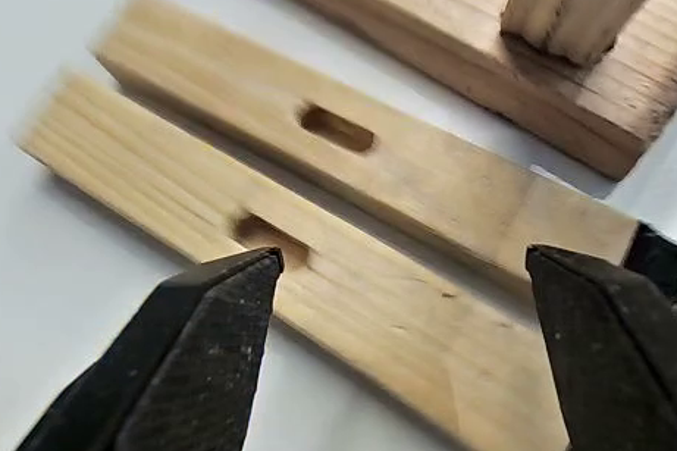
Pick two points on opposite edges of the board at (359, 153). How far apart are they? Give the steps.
Actual size ~ 3.5 cm
Edge pixels: (340, 194), (383, 105)
Size in pixels = sqrt((383 - 340)**2 + (194 - 105)**2) = 99 px
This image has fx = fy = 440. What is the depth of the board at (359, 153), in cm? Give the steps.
Distance from the camera = focal length * actual size / size in pixels = 440 * 3.5 / 99 = 15.6 cm
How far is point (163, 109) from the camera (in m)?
0.18
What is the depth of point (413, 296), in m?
0.14
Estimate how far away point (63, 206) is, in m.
0.18
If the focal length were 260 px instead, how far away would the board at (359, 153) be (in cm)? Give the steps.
Distance from the camera = focal length * actual size / size in pixels = 260 * 3.5 / 99 = 9.2 cm
